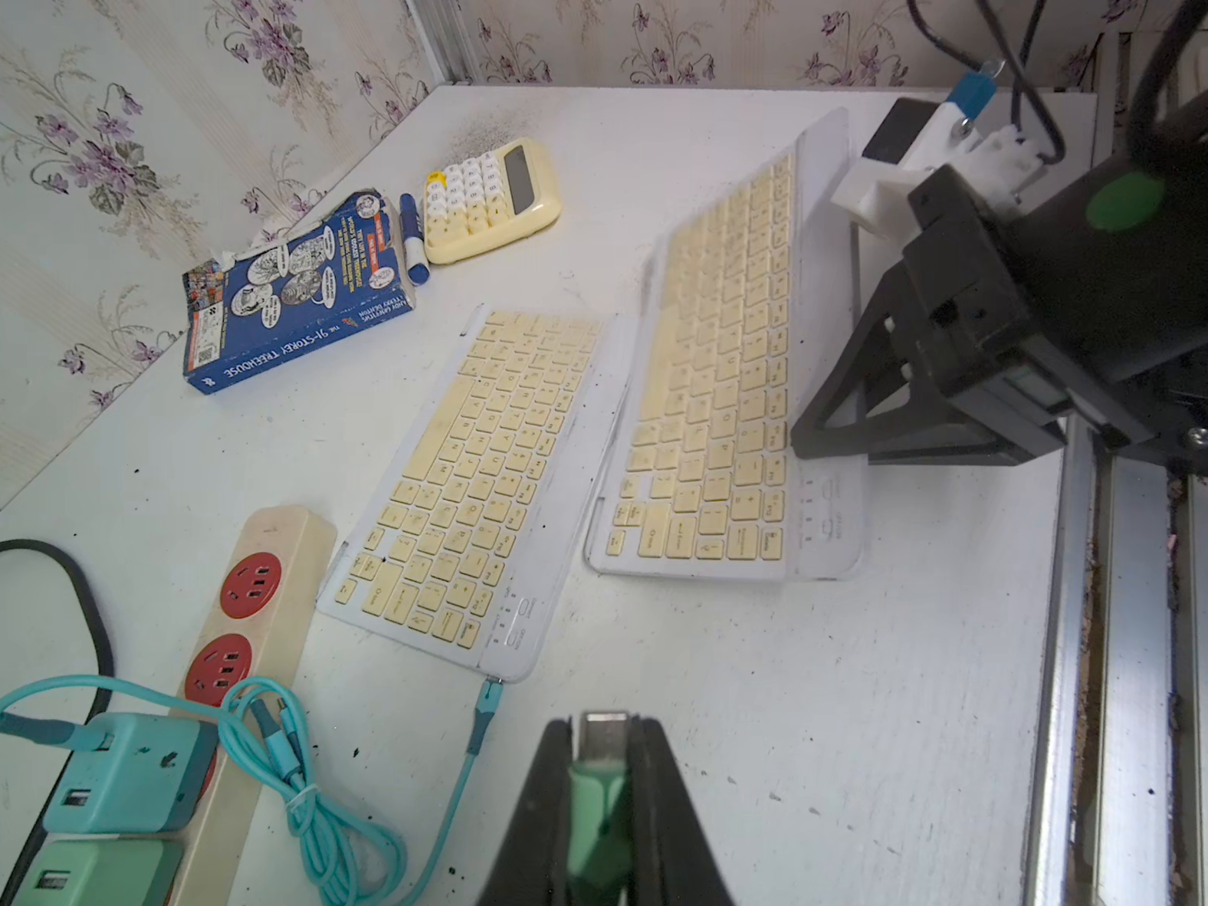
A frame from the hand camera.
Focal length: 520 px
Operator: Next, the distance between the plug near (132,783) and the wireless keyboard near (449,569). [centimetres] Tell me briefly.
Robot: About 15.3 centimeters apart.
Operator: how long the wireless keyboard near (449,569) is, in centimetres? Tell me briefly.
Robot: Looks like 23.7 centimeters.
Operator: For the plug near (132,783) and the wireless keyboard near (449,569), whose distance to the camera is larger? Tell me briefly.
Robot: the wireless keyboard
